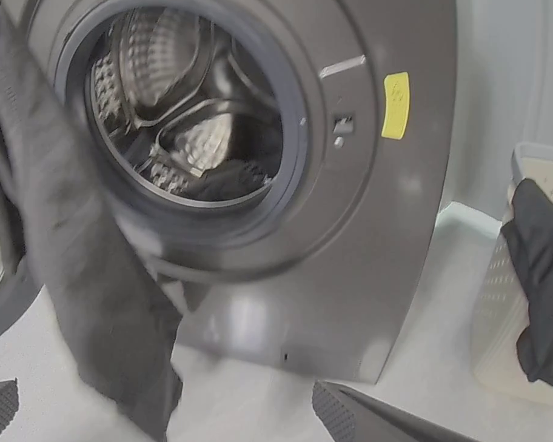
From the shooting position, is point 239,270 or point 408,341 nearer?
point 239,270

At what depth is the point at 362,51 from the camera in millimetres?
256

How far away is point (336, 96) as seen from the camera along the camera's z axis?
0.285 m

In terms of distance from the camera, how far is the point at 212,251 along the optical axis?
431 millimetres

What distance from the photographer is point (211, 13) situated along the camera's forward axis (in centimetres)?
24.8

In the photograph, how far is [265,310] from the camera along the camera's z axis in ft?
1.522

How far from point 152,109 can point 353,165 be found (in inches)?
19.35

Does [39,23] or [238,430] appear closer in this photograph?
[39,23]

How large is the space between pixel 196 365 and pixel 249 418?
0.150 meters

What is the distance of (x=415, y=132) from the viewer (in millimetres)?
282

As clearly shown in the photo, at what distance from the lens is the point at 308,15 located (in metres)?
0.246

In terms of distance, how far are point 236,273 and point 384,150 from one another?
0.824ft

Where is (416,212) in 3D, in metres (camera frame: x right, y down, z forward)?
(0.143, -0.009, 0.327)

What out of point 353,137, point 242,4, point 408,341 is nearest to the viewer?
point 242,4

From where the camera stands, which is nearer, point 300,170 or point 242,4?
point 242,4

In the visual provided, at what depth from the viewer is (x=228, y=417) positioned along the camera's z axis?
49.4 centimetres

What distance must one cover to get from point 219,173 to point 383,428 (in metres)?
0.456

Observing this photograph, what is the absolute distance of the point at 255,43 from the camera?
26.2 centimetres

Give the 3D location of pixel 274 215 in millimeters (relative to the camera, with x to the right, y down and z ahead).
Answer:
(-2, -6, 369)

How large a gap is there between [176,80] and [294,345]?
20.84 inches

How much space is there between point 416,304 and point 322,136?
0.532 m

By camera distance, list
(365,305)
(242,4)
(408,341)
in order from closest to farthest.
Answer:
(242,4) → (365,305) → (408,341)

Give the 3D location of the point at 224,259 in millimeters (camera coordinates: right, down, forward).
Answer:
(-71, 53, 434)
